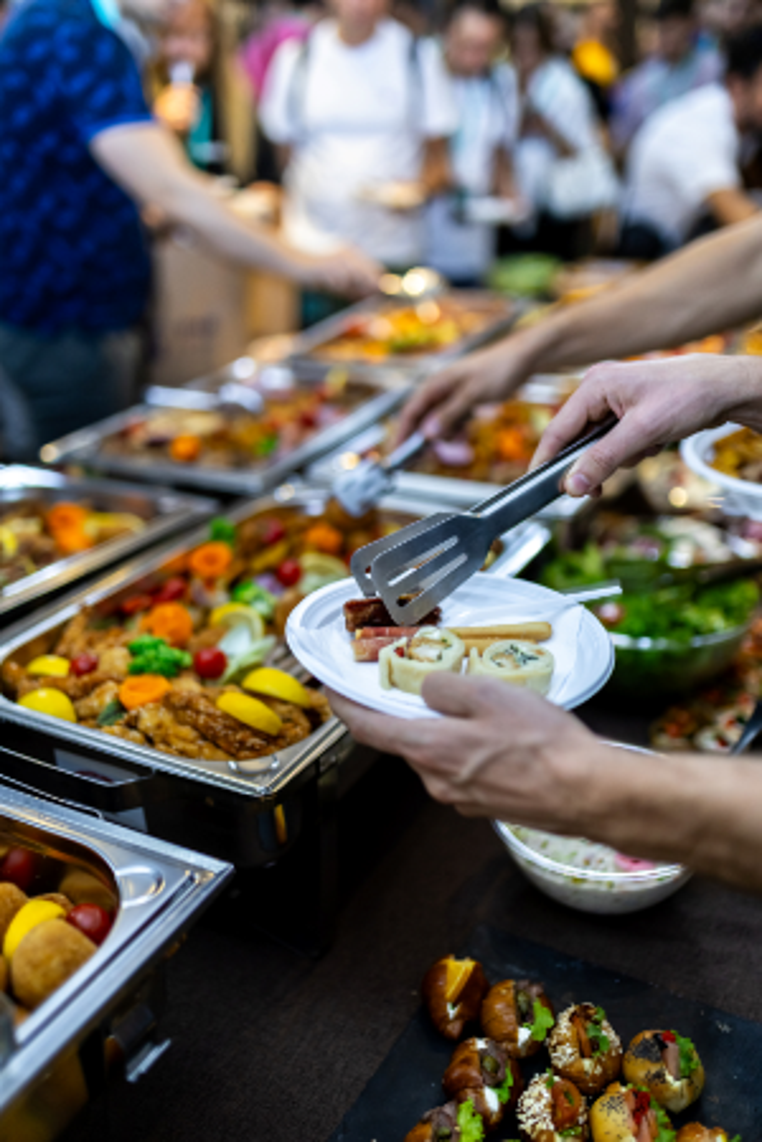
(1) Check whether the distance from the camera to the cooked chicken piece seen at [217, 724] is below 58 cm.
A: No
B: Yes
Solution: A
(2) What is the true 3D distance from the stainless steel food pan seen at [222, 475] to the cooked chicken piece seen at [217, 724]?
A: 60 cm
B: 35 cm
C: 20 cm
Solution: A
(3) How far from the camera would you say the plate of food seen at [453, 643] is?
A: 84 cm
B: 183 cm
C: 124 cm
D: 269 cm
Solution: A
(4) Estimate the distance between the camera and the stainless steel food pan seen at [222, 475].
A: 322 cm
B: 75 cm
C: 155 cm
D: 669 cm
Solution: C
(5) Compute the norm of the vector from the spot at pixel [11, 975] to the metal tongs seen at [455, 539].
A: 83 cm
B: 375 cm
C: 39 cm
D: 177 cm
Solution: C
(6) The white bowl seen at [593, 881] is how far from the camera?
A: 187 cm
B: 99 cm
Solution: B
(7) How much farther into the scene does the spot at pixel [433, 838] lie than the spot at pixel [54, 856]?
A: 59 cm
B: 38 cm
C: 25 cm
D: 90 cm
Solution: C
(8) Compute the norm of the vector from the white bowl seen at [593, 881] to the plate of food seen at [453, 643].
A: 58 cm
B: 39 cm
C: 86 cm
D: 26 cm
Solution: D
